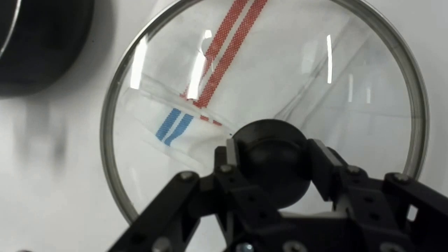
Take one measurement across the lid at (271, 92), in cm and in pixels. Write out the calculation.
Physical span ~ 24.2 cm
Endpoints: (102, 119), (419, 70)
Span in pixels = sqrt((419 - 102)**2 + (119 - 70)**2) = 321 px
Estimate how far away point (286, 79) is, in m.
0.230
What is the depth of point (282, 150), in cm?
15.2
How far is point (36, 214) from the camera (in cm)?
35.9
